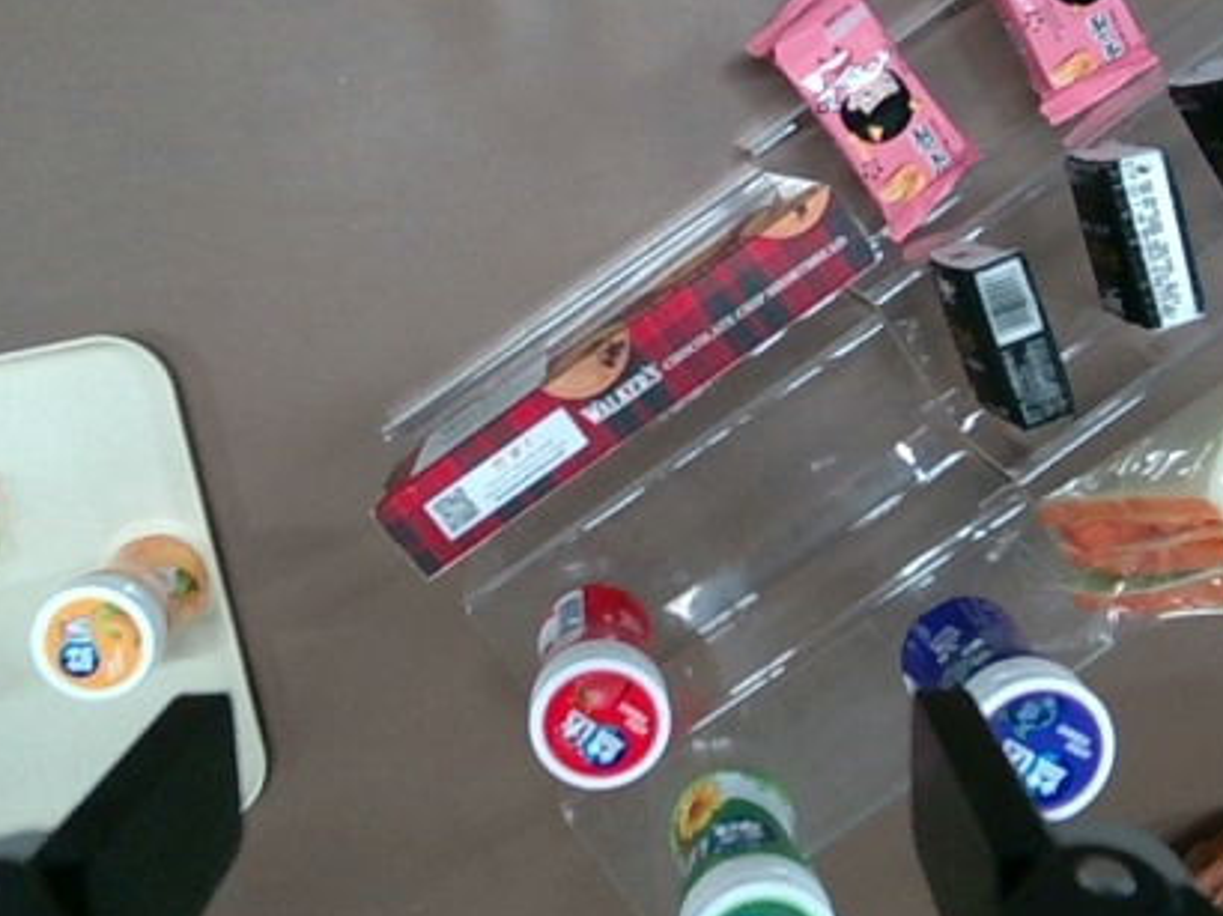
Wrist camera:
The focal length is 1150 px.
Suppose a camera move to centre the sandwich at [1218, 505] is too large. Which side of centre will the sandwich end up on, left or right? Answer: Left
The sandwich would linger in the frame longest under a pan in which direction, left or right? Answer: Right
